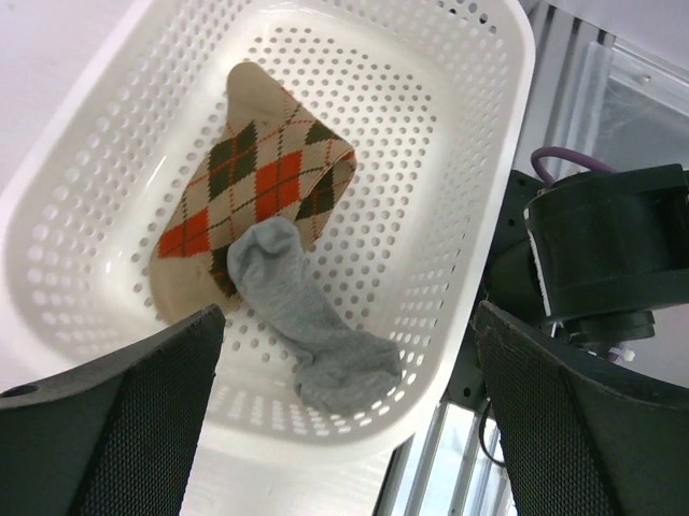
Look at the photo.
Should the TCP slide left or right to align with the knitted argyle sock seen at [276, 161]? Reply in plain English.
Left, I think.

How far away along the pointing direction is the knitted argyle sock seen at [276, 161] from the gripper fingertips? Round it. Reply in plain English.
Roughly 6 inches.

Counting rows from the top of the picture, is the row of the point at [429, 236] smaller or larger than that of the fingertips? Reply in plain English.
The row number is smaller for the point at [429, 236].

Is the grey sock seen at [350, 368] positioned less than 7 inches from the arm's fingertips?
Yes.

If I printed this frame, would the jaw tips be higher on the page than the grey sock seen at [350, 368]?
Yes.

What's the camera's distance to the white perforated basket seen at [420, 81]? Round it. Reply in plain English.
Looks like 14 inches.

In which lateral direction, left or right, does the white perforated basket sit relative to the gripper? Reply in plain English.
The white perforated basket? right.

